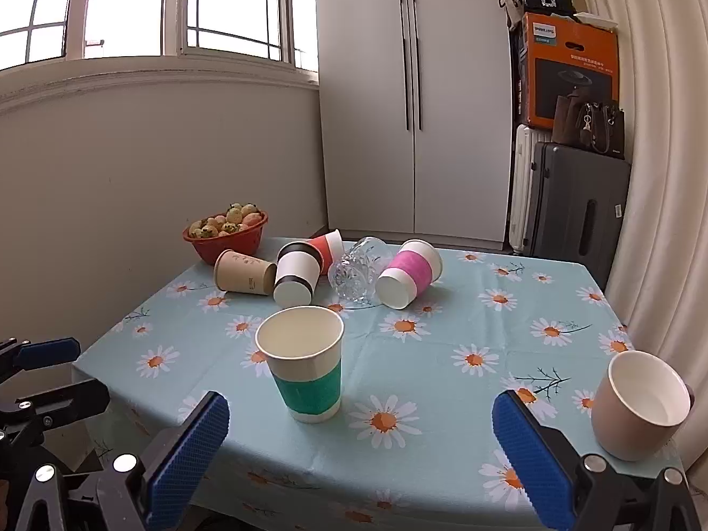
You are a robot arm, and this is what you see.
A gripper sweeps horizontally across the image from the left edge to the right edge. Which does it pass first, the beige cup at x=636, y=375 or the tan cup at x=235, y=271? The tan cup.
When the beige cup at x=636, y=375 is dragged toward the photo's centre, which side of it trails, left or right? Right.
